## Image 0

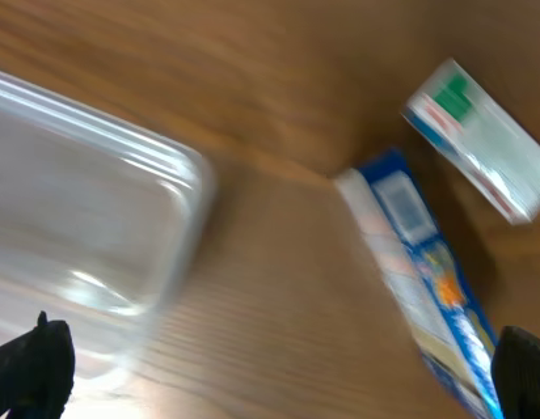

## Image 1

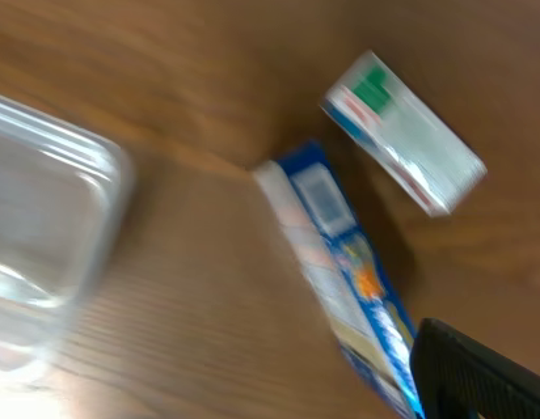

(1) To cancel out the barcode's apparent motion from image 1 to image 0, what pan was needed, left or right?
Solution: right
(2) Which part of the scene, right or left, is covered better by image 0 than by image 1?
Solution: left
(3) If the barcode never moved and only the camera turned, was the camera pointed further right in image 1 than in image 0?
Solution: yes
